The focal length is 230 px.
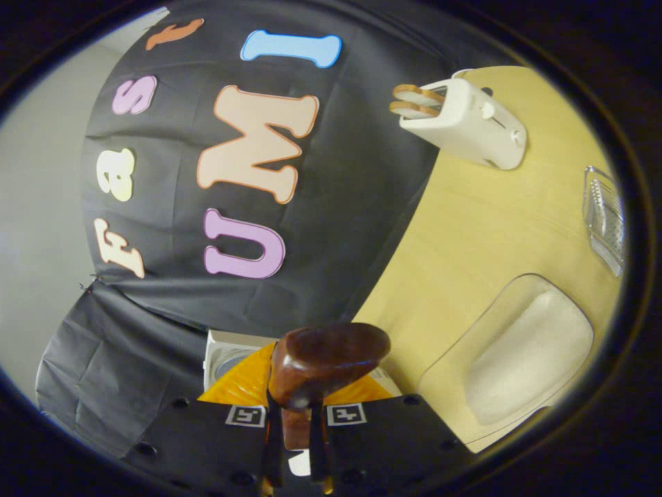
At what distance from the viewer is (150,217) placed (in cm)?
55.8

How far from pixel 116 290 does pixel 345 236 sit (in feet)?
3.35

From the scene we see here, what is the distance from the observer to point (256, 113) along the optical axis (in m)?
0.48

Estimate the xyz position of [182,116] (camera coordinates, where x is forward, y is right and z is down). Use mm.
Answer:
(450, -431, -479)

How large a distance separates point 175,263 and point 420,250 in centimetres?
77.7

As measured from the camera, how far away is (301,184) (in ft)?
1.95

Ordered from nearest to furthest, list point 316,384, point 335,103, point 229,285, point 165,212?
point 316,384, point 335,103, point 165,212, point 229,285

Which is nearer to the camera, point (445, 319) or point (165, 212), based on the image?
point (445, 319)

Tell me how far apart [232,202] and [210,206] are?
0.07 metres

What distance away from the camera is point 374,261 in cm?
72.8

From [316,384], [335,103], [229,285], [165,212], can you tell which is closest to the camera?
[316,384]

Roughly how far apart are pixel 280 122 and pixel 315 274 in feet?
1.79

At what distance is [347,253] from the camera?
28.03 inches

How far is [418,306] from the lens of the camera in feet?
1.53

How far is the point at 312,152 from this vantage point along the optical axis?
0.55 metres

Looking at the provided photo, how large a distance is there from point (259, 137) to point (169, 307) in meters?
0.79

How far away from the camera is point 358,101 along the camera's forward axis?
0.47 metres

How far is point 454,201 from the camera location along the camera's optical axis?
0.44 metres

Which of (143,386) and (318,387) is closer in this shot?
(318,387)

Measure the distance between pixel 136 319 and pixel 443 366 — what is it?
45.55 inches

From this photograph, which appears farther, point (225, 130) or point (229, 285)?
point (229, 285)

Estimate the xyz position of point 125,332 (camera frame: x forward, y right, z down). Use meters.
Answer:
(0.628, -0.944, 0.456)

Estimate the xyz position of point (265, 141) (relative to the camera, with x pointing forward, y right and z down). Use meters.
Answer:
(0.520, -0.164, -0.332)
